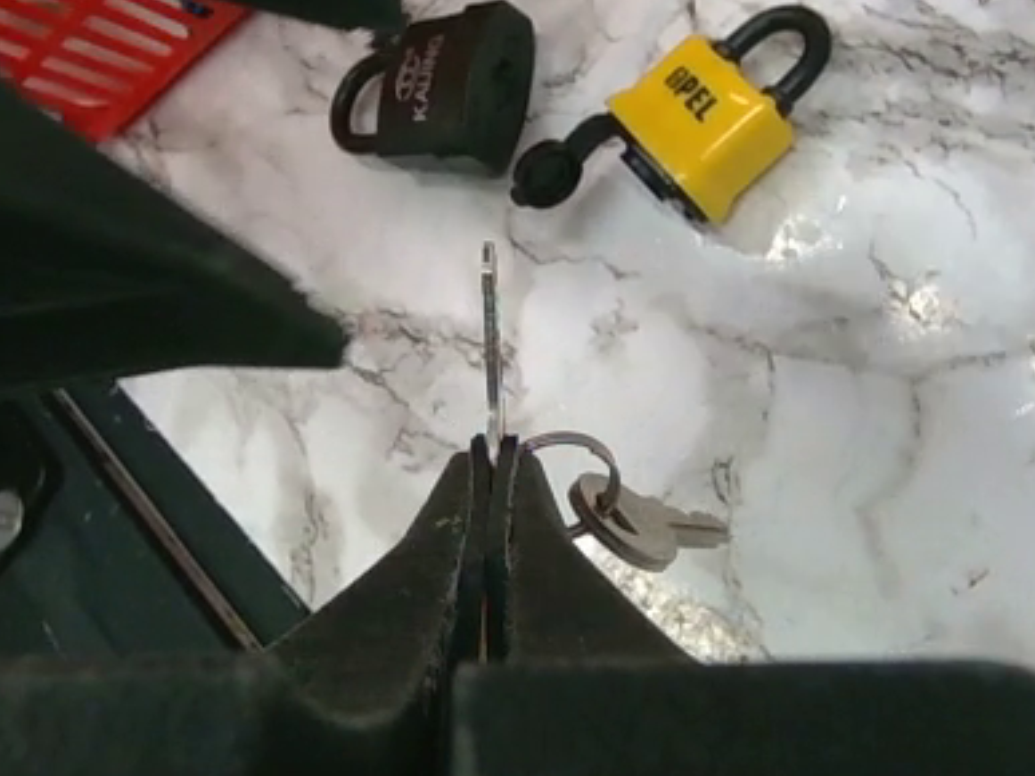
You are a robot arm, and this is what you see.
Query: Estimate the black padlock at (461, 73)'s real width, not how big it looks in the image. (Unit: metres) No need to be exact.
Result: 0.05 m.
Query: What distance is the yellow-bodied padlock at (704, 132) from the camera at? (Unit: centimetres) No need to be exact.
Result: 29 cm.
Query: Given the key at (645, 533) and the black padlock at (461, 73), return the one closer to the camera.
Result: The key.
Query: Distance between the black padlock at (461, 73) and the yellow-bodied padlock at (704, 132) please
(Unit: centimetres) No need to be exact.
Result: 10 cm.
